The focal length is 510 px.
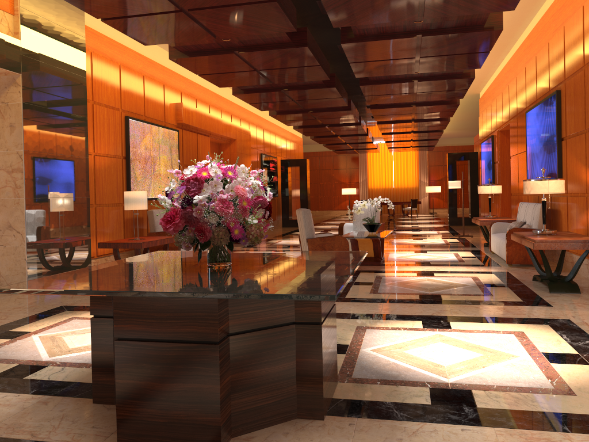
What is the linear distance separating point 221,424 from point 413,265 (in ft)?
20.5

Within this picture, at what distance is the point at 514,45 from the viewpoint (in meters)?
10.6

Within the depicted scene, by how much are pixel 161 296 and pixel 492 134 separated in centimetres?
1266

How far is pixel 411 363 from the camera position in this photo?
3.42 m

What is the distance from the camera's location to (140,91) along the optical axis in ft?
30.5

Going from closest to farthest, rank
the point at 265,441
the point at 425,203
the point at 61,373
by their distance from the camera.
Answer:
the point at 265,441, the point at 61,373, the point at 425,203

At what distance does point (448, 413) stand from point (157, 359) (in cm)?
150

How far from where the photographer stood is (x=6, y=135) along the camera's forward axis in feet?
21.0

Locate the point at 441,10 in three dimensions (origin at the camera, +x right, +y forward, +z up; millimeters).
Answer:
(1724, 5980, 2234)

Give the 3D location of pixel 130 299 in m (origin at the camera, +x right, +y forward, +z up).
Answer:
(-0.76, 2.36, -0.46)

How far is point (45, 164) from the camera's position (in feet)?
22.1

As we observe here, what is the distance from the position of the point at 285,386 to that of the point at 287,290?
28.0 inches

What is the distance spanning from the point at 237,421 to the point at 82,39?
269 inches

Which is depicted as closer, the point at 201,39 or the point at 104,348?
the point at 104,348

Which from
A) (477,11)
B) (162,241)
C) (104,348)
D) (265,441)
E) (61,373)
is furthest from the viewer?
(162,241)

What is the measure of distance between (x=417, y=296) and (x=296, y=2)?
494 cm

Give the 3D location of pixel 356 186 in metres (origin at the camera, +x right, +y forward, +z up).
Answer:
(3.64, 29.70, 0.84)

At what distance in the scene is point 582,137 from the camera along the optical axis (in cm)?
649

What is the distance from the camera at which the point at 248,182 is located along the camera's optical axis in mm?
2955

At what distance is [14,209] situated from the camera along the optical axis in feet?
21.0

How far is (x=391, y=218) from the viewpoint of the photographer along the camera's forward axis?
23225 mm

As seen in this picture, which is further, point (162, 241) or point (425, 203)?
point (425, 203)

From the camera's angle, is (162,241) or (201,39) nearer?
(201,39)
